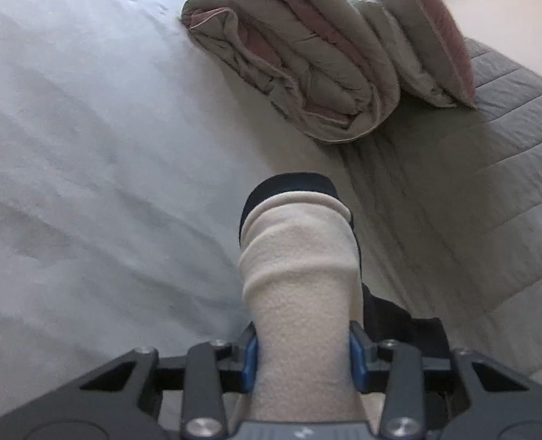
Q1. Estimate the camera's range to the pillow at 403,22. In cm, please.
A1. 59.9 cm

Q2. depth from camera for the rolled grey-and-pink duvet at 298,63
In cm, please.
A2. 63.7 cm

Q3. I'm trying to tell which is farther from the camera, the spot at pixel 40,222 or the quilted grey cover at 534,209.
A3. The quilted grey cover at 534,209

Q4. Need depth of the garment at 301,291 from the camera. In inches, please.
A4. 5.0 in

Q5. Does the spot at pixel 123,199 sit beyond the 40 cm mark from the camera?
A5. No

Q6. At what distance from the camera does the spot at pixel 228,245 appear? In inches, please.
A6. 10.8 in

